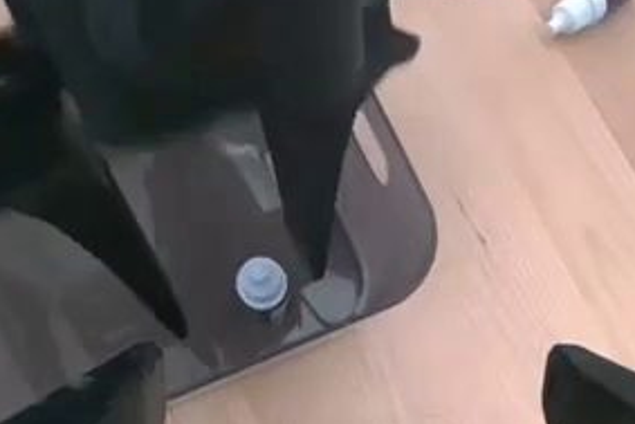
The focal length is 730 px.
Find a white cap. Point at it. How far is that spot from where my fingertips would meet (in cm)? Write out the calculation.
Where the fingertips would meet: at (368, 390), depth ≈ 10.9 cm
White cap: at (261, 283), depth ≈ 25.3 cm
Ahead = object depth - fingertip depth = 25.3 - 10.9 = 14.4 cm
Right of the fingertips ≈ -2.3 cm
Down from the fingertips ≈ -1.3 cm
Total distance = √(ahead² + right² + down²) = √(14.4² + (-2.3)² + (-1.3)²) = 14.6 cm
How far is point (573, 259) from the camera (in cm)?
29.8
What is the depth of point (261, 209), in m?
0.300
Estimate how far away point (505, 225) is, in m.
0.301
